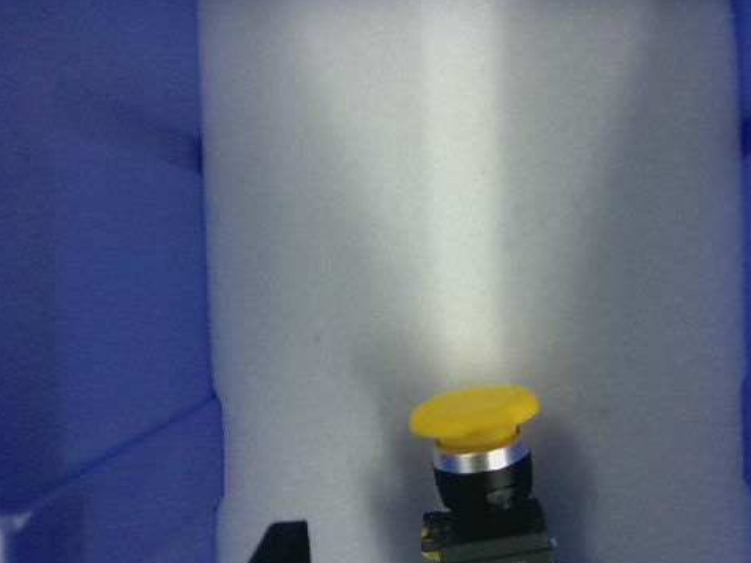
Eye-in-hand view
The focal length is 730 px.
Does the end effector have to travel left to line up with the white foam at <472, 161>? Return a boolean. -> true
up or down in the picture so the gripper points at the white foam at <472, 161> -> up
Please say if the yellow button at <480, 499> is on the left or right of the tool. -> left
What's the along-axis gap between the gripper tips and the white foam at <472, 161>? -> roughly 8.8 cm
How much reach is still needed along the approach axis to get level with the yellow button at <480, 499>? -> roughly 5.1 cm
